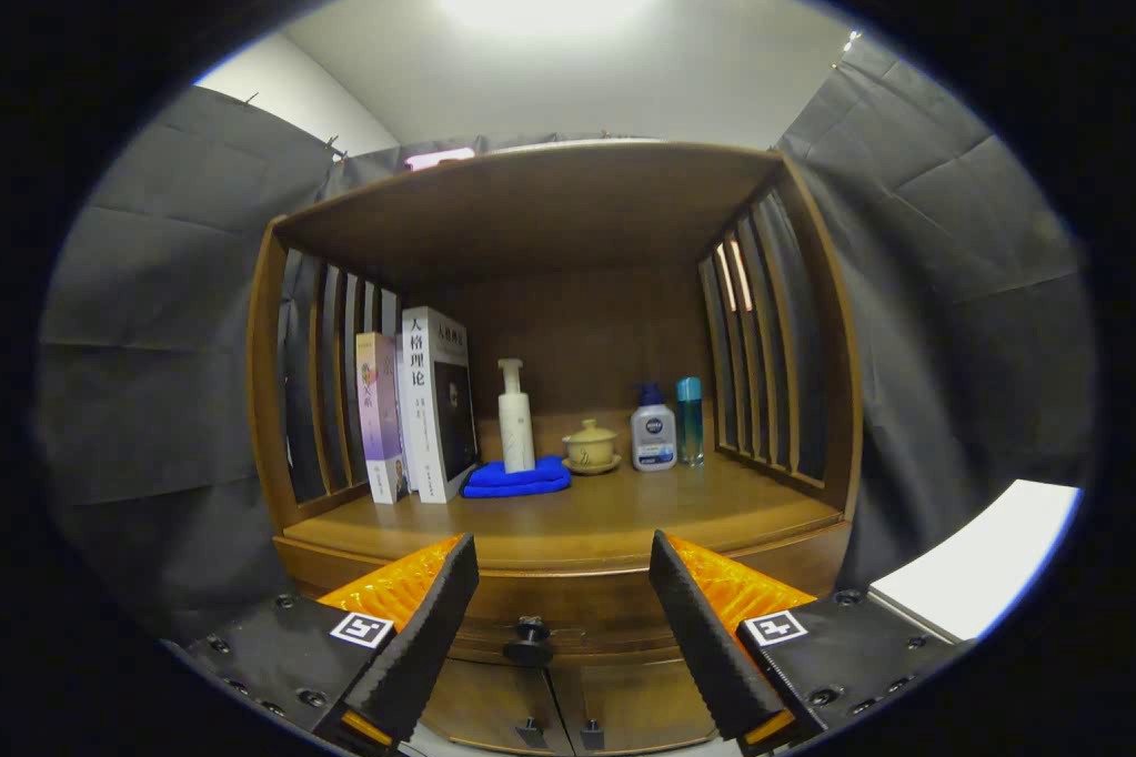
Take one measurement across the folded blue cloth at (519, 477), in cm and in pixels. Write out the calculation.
Real size: about 13.0 cm
Endpoints: (465, 484), (569, 472)
Apparent size = sqrt((569 - 465)^2 + (484 - 472)^2) = 105 px
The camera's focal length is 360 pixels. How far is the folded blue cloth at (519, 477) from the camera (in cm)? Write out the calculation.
Depth = focal length * real size / apparent size = 360 * 13.0 / 105 = 44.6 cm
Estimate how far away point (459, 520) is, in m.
0.346
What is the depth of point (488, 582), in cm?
24.0
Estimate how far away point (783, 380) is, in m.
0.348
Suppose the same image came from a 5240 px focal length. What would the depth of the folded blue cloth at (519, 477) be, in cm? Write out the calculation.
Depth = focal length * real size / apparent size = 5240 * 13.0 / 105 = 648.8 cm
